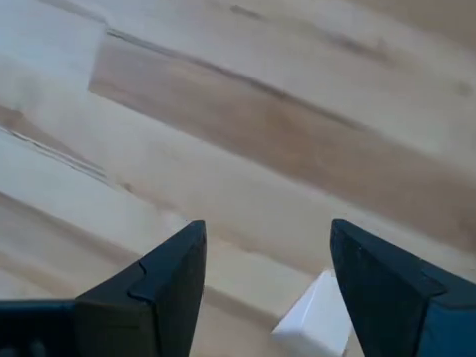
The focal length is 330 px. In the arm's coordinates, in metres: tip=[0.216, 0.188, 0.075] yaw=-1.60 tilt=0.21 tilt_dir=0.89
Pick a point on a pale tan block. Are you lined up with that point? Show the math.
Pale tan block: pixel (315, 317)
Spot straight below the gripper: (282, 177)
Error right in the image ≈ 0.024 m
Error up in the image ≈ -0.089 m
Image right, in the arm's axes = (cos(yaw), sin(yaw)) = (cos(-1.60), sin(-1.60)) = (-0.029, -1.000)
Image up, in the arm's axes = (-sin(yaw), cos(yaw)) = (1.000, -0.029)
Move = error right * image right + error up * image up = 0.024 * (-0.029, -1.000) + (-0.089) * (1.000, -0.029) = (-0.090, -0.021) m
New position = tip + move = (0.216, 0.188) + (-0.090, -0.021) = (0.126, 0.167) m
Length of the move = sqrt((-0.090)^2 + (-0.021)^2) = 0.092 m
Lined up (within 0.02 m)? 0.092 >= 0.02, so no
